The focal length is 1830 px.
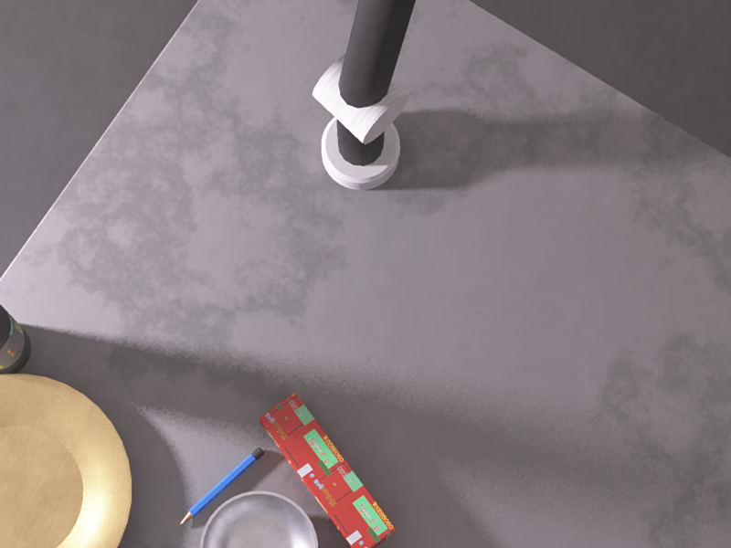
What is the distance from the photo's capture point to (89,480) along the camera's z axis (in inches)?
74.85

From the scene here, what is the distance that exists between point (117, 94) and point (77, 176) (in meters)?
0.70

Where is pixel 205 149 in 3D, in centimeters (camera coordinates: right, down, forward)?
(-17.5, -13.6, 198.8)

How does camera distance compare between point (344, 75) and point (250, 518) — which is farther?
point (250, 518)

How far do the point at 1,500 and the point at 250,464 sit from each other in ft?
0.86

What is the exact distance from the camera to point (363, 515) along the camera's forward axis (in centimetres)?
186.3

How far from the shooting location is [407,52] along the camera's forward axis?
201.3 cm

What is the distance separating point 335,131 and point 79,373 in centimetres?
37.4

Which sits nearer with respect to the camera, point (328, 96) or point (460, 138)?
point (328, 96)

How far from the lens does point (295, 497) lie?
6.246 feet

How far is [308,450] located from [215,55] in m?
0.46

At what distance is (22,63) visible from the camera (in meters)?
2.67

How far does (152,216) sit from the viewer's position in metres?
1.97

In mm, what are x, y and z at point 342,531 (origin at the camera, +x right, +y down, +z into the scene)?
(-24, 262, 1860)

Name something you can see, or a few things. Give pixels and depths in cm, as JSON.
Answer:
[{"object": "box", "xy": [327, 474], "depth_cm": 187.3}]

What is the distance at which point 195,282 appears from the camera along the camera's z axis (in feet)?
6.41

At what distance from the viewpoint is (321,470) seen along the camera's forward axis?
6.147ft

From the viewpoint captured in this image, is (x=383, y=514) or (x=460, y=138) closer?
(x=383, y=514)
